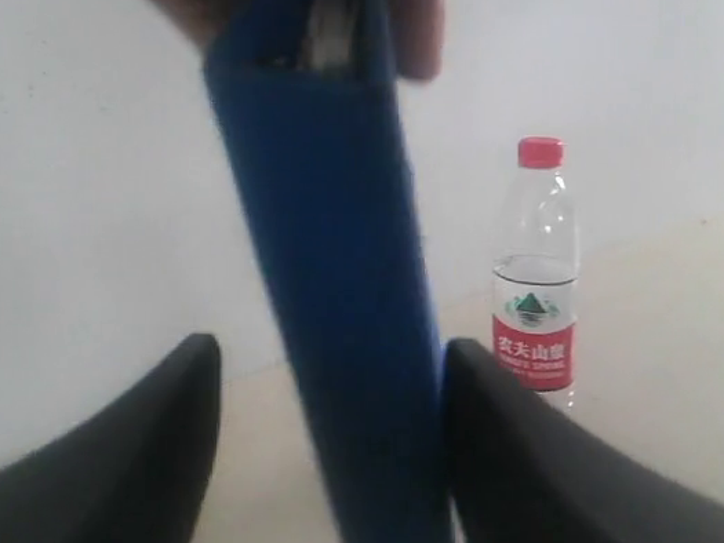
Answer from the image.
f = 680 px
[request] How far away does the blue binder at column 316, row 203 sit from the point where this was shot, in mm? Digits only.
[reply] 100
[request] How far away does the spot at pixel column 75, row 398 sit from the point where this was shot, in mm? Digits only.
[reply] 547
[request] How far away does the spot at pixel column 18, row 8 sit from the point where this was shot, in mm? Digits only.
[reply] 441
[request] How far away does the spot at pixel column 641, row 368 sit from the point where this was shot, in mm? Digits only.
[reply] 628
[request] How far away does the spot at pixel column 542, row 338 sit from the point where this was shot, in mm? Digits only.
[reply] 516
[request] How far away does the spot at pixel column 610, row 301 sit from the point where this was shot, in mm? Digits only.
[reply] 759
